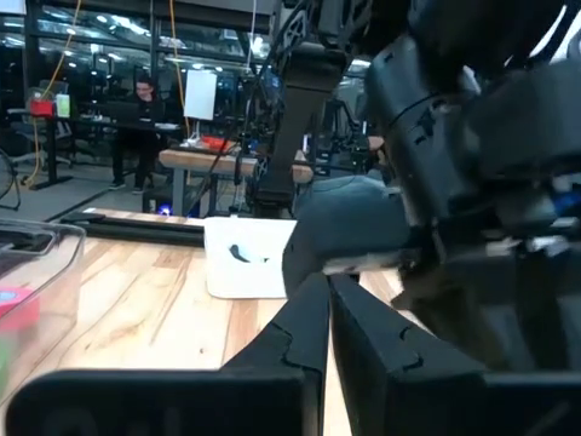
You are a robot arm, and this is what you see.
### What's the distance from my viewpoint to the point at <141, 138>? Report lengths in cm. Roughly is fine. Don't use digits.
three hundred sixty-nine centimetres

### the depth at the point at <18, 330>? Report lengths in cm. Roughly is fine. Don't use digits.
thirty-eight centimetres

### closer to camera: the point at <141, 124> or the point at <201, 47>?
the point at <141, 124>

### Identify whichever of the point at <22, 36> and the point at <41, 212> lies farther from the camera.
the point at <22, 36>

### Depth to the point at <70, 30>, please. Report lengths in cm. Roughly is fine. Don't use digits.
four hundred nine centimetres

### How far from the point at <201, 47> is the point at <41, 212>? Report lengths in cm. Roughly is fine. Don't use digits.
two hundred thirty-one centimetres

